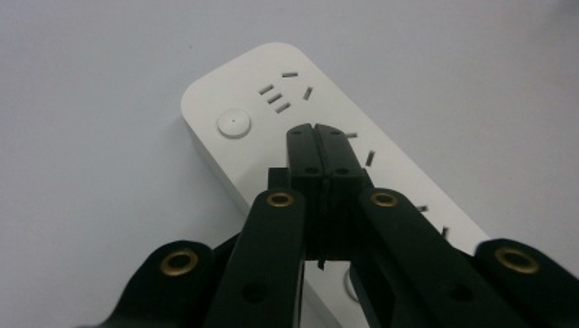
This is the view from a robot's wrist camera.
- checking depth order, the spot at pixel (46, 245) or the spot at pixel (487, 152) nearer the camera? Reply in plain English.
- Pretty sure it's the spot at pixel (46, 245).
- Let me check the distance from the spot at pixel (43, 292) to the spot at pixel (320, 15). Reply in plain English.
- Somewhere around 218 millimetres.
- The spot at pixel (247, 148) or the spot at pixel (320, 15), farther from camera? Reply in plain English.
- The spot at pixel (320, 15), by depth.
- Next, the distance between the spot at pixel (46, 245) and the spot at pixel (222, 118). Reply in plain English.
- Roughly 102 millimetres.
- Identify whichever of the spot at pixel (43, 292) and the spot at pixel (393, 320) lies farther from the camera. Reply in plain English.
- The spot at pixel (43, 292) is the more distant one.
